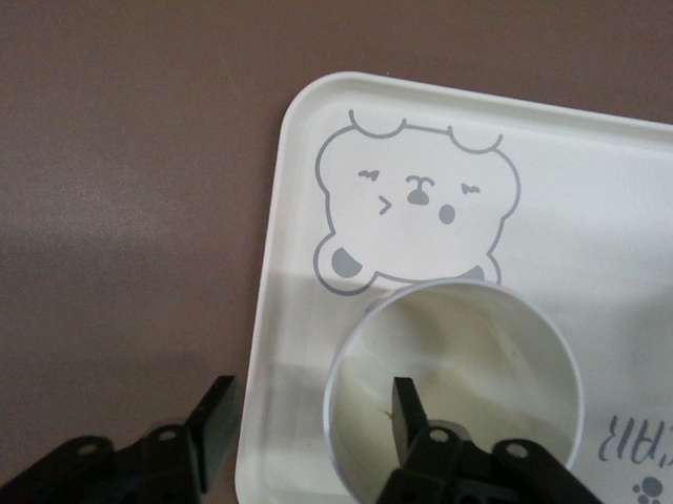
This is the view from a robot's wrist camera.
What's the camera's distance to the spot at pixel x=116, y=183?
19.3 cm
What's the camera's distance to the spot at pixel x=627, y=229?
21.0 cm
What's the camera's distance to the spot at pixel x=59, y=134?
19.2 cm
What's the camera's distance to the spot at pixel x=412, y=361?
19.7 cm
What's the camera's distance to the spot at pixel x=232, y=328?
19.6 cm
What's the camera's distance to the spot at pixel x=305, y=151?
19.6 cm
